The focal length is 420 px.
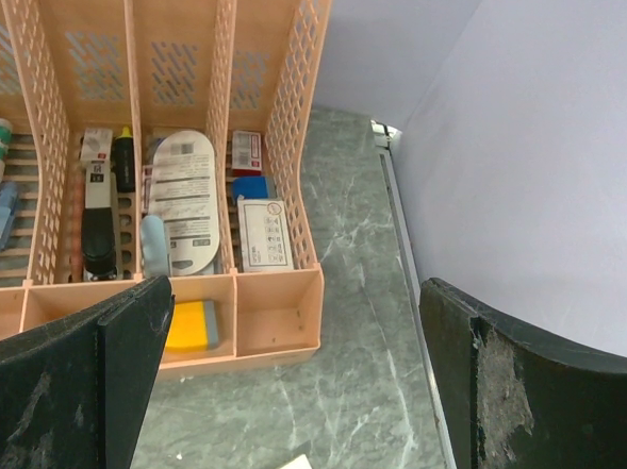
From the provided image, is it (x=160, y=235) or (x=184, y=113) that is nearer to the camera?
(x=160, y=235)

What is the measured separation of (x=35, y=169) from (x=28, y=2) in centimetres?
18.8

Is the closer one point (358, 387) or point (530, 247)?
point (530, 247)

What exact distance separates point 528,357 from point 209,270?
0.394m

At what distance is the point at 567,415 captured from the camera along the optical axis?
0.212ft

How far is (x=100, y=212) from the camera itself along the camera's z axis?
403 mm

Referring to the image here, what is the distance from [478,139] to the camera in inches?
19.61

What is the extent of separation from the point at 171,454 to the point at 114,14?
16.33 inches

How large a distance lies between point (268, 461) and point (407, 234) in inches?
13.53

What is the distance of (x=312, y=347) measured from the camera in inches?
16.72

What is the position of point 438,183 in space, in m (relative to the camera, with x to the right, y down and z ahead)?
(0.171, -0.070, 0.576)

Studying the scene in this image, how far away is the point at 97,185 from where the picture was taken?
0.427 metres

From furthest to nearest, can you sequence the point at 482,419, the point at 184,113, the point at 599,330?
the point at 184,113 > the point at 599,330 > the point at 482,419

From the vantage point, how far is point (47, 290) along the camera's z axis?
12.75 inches

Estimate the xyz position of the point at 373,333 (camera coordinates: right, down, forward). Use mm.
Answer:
(68, 113, 480)

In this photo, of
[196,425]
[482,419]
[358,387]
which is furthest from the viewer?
[358,387]

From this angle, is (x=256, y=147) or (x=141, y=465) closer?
(x=141, y=465)

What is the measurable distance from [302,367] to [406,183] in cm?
35.2

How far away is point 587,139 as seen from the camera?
1.163 feet

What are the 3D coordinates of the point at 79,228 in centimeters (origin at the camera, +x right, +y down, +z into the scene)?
(-24.2, -0.7, 42.9)

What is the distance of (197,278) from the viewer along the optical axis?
0.363 meters

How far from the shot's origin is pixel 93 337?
3.74 inches

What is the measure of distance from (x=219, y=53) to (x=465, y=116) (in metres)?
0.308
